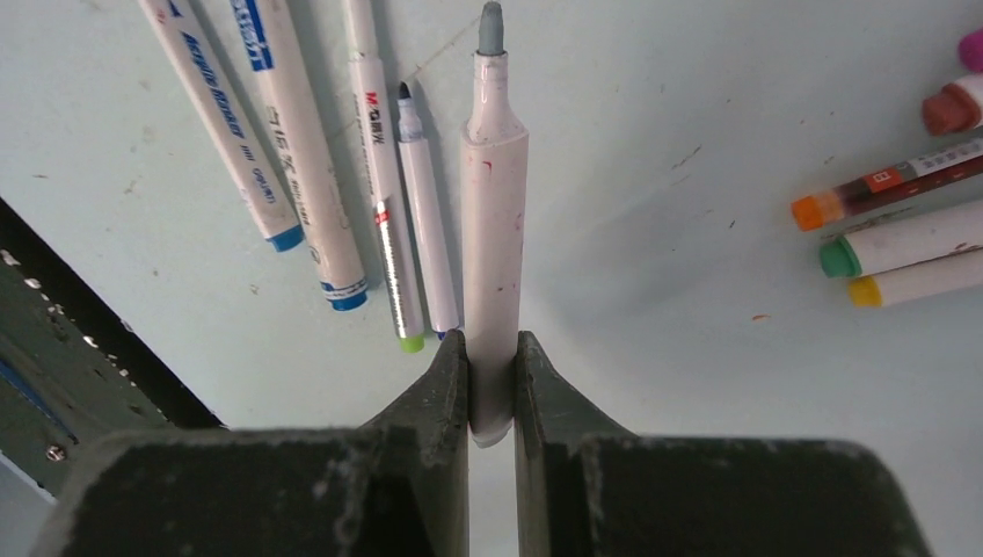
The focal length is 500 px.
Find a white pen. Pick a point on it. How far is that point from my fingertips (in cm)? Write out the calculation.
Where the fingertips would meet: pixel (493, 339), depth ~ 14.9 cm
White pen: pixel (226, 132), depth ~ 15.9 cm
Forward = object depth - fingertip depth = 15.9 - 14.9 = 1.0 cm
Right of the fingertips ~ -8.5 cm
Down from the fingertips ~ -6.5 cm
Straight-line distance = sqrt(forward**2 + right**2 + down**2) = sqrt(1.0**2 + (-8.5)**2 + (-6.5)**2) = 10.7 cm
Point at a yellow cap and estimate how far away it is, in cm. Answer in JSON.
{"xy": [865, 293], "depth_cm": 14.6}
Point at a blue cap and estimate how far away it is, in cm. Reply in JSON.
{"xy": [288, 238], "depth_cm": 17.4}
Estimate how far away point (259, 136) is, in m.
0.167
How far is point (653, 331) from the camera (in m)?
0.173
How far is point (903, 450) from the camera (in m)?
0.176
